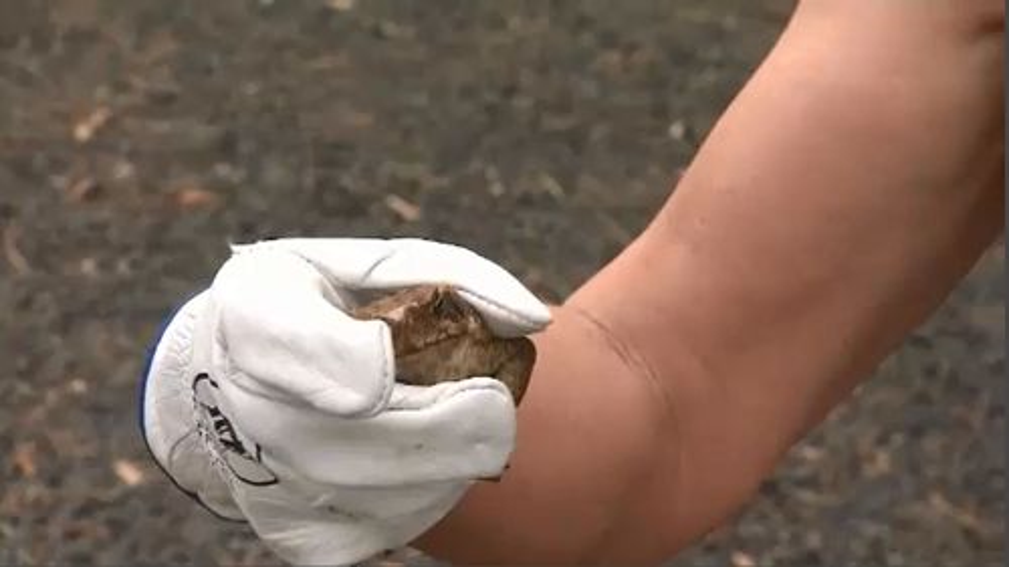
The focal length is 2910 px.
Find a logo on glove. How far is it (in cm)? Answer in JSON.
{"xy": [229, 436], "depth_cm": 86.1}
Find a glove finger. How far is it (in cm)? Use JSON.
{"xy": [424, 271], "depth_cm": 86.3}
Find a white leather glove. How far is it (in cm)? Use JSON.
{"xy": [327, 396], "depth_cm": 81.9}
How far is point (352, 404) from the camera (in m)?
0.820
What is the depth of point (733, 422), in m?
0.976
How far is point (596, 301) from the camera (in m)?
0.966
